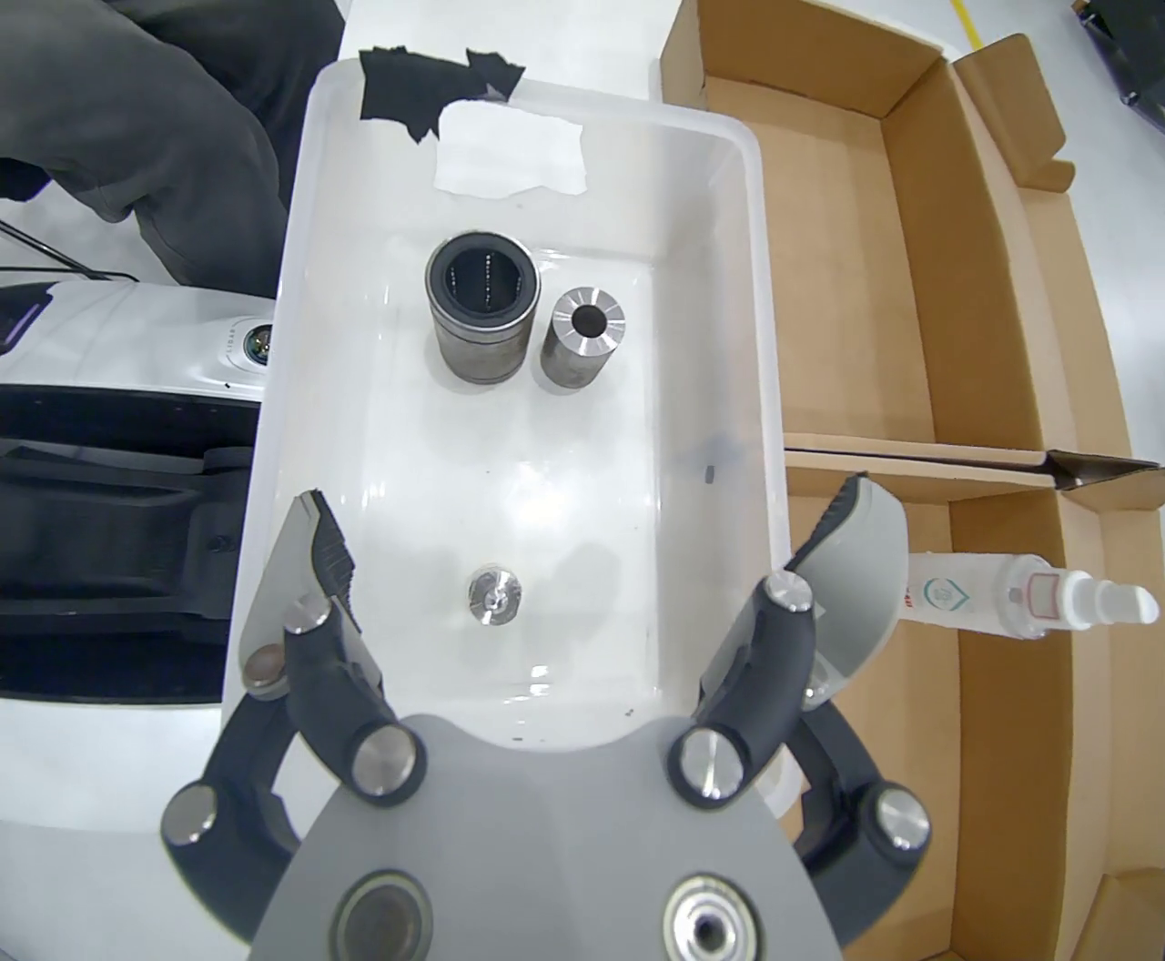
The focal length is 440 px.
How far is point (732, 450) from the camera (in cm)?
19.9
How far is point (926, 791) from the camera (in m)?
0.26
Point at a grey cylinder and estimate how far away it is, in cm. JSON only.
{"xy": [483, 285], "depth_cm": 22.9}
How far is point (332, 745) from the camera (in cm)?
6.5
